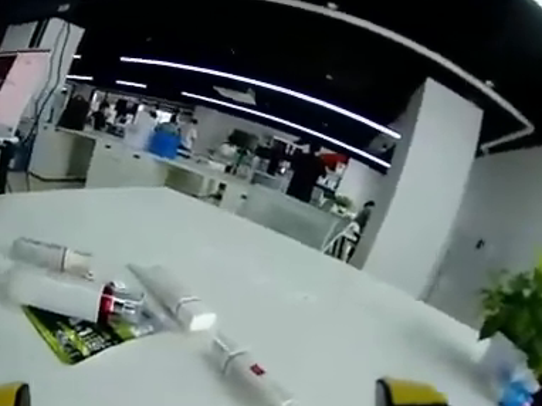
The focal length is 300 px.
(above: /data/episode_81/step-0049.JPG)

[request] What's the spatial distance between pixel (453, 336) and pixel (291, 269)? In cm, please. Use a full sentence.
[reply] A string stretched from pixel (453, 336) to pixel (291, 269) would measure 65.7 cm.
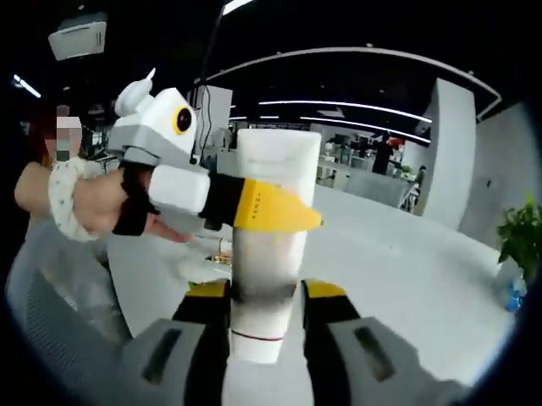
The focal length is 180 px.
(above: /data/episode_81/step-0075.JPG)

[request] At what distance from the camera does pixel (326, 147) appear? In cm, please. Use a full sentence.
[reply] Pixel (326, 147) lies at roughly 501.7 cm from the camera.
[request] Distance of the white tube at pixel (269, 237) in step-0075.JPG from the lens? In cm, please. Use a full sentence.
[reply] The camera's distance to the white tube at pixel (269, 237) in step-0075.JPG comes out to 9.9 cm.
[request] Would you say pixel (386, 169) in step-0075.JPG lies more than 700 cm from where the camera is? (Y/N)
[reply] N
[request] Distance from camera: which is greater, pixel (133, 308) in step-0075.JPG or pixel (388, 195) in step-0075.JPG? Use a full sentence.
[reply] Of the two, pixel (133, 308) in step-0075.JPG and pixel (388, 195) in step-0075.JPG, the farther is pixel (388, 195) in step-0075.JPG.
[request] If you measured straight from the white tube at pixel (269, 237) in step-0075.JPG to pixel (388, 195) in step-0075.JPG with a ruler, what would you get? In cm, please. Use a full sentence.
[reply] The segment joining the white tube at pixel (269, 237) in step-0075.JPG and pixel (388, 195) in step-0075.JPG has a length of 115.9 cm.
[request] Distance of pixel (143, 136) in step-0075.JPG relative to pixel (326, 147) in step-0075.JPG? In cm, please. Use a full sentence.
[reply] The segment joining pixel (326, 147) in step-0075.JPG and pixel (143, 136) in step-0075.JPG has a length of 550.3 cm.
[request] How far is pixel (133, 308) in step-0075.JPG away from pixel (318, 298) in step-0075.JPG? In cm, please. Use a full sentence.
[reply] The distance from pixel (133, 308) in step-0075.JPG to pixel (318, 298) in step-0075.JPG is 29.1 cm.
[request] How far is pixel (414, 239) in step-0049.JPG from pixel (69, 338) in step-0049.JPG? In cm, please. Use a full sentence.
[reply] Measured in 3D, the distance from pixel (414, 239) in step-0049.JPG to pixel (69, 338) in step-0049.JPG is 281.8 cm.
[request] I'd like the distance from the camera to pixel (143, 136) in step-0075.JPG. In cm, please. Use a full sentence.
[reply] In camera coordinates, pixel (143, 136) in step-0075.JPG has a depth of 9.5 cm.
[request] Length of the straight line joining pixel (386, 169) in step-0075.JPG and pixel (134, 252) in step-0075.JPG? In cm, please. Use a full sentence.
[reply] distance from pixel (386, 169) in step-0075.JPG to pixel (134, 252) in step-0075.JPG is roughly 428.2 cm
